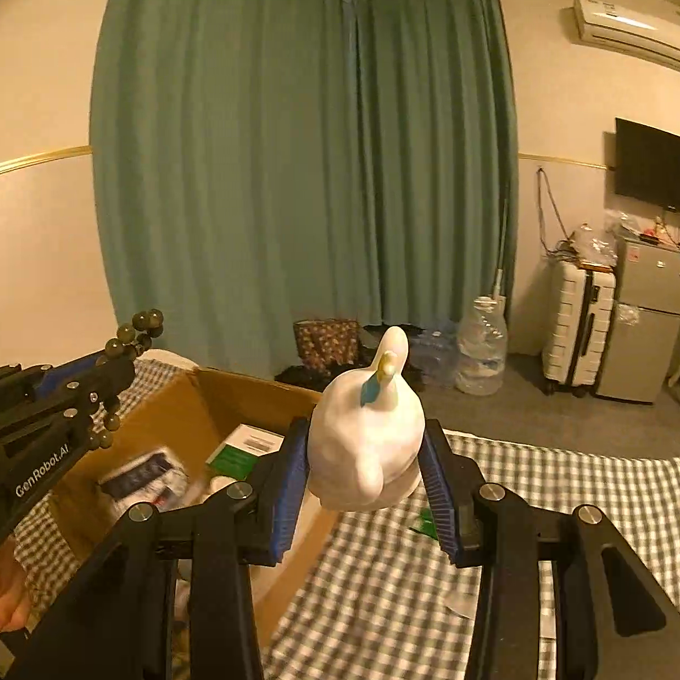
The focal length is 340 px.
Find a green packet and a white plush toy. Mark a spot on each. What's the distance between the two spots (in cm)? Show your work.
Green packet: pixel (422, 524), depth ≈ 33.4 cm
White plush toy: pixel (367, 420), depth ≈ 9.5 cm
Gap in the image plane ≈ 19.3 cm
Depth gap = 33.4 − 9.5 = 23.9 cm
Total distance = √(gap in the image plane² + depth gap²) = √(19.3² + 23.9²) = 30.7 cm
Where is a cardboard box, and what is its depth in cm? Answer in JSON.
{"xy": [190, 417], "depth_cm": 39.8}
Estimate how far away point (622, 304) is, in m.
1.199
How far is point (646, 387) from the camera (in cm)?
126.0
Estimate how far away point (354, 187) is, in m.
1.858
